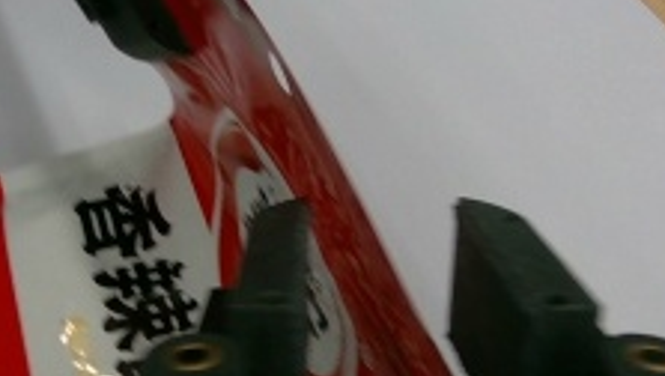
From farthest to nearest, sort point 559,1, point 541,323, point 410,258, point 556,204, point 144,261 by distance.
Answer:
point 559,1 → point 556,204 → point 410,258 → point 144,261 → point 541,323

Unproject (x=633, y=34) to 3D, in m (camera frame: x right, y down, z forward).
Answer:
(0.183, -0.093, 0.397)

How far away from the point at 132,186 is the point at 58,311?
1.75 inches

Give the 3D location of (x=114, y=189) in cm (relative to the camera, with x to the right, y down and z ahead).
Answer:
(-6.9, 0.1, 20.5)

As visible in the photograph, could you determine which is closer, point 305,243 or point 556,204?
point 305,243

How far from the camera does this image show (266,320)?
74 mm

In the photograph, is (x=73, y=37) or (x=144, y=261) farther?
(x=73, y=37)

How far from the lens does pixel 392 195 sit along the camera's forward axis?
10.72 inches

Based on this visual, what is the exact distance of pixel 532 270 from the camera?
0.272 ft

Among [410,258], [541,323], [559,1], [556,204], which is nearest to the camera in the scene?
[541,323]

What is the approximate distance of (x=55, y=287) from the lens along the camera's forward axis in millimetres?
190

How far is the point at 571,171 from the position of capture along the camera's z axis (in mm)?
311

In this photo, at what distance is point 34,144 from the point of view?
240 mm

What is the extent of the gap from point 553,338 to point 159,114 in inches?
8.53

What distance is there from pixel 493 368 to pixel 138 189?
0.489 feet

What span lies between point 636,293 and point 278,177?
19.3 centimetres

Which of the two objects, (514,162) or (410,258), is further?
(514,162)

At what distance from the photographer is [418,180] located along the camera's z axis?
282 mm

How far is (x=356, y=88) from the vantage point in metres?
0.305

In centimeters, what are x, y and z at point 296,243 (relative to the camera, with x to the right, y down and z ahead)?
(-0.5, 0.8, 9.1)

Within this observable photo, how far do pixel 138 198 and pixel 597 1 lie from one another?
1.069ft

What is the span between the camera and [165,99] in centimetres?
26.8

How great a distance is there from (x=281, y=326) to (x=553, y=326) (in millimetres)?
31
